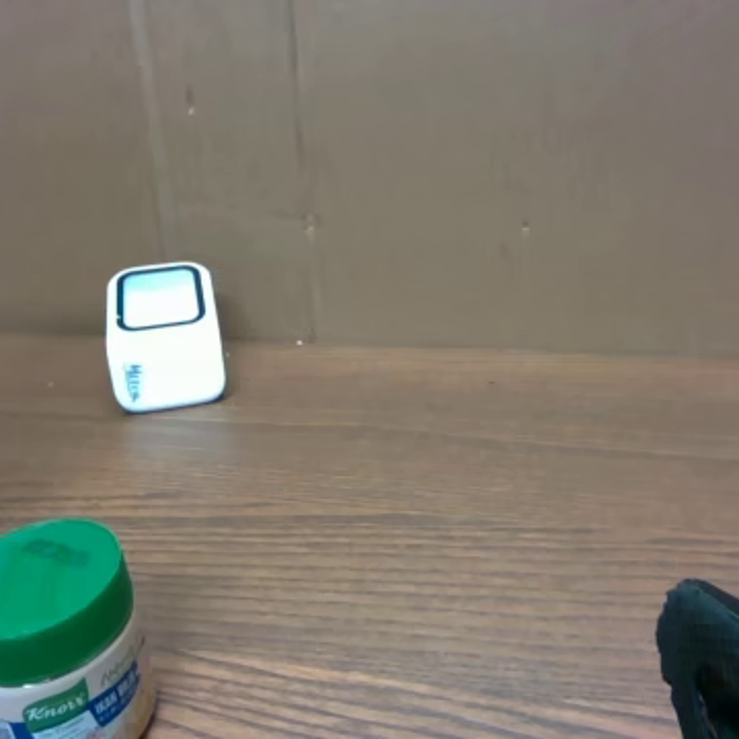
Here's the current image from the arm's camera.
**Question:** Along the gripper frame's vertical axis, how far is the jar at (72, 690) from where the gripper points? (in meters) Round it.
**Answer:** 0.14 down

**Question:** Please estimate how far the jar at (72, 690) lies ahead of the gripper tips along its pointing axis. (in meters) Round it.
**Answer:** 0.10

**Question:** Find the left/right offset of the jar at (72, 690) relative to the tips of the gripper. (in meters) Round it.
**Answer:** 0.10 to the left

